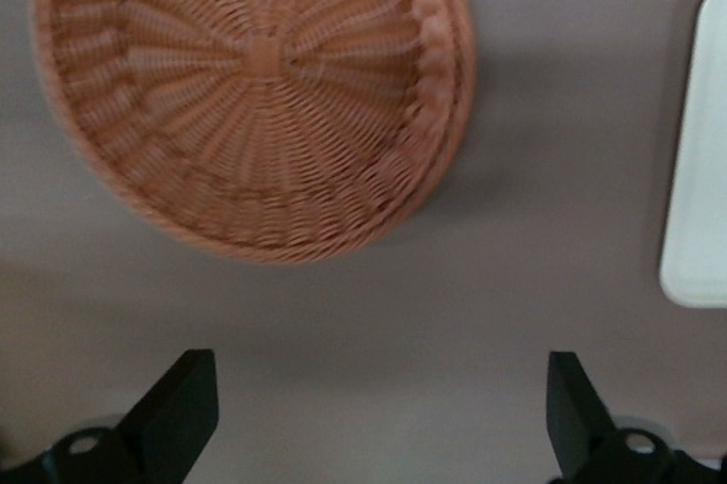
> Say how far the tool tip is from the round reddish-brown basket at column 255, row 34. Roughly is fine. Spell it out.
thirty-one centimetres
